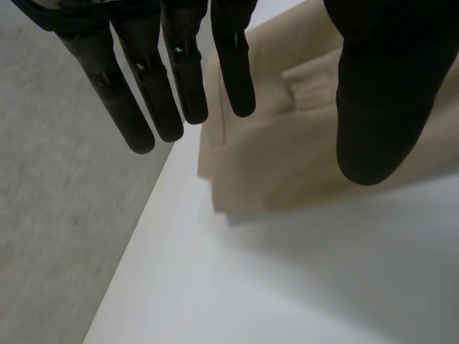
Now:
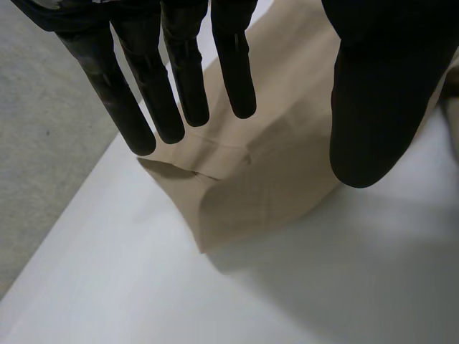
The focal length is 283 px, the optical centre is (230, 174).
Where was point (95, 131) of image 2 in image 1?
[122, 209]
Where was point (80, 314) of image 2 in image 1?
out of view
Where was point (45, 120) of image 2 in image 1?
[72, 208]
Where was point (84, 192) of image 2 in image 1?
[120, 277]
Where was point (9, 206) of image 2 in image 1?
[46, 306]
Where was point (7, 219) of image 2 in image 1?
[46, 322]
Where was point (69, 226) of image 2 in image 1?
[110, 321]
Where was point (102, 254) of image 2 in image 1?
out of view
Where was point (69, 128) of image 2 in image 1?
[97, 211]
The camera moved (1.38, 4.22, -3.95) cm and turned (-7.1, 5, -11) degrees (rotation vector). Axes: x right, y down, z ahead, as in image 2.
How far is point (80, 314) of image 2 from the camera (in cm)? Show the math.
In image 1: out of view, so can't triangulate
Depth by eye: about 27.9 cm
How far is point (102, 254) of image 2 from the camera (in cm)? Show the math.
In image 1: out of view, so can't triangulate
Depth by eye: about 31.8 cm
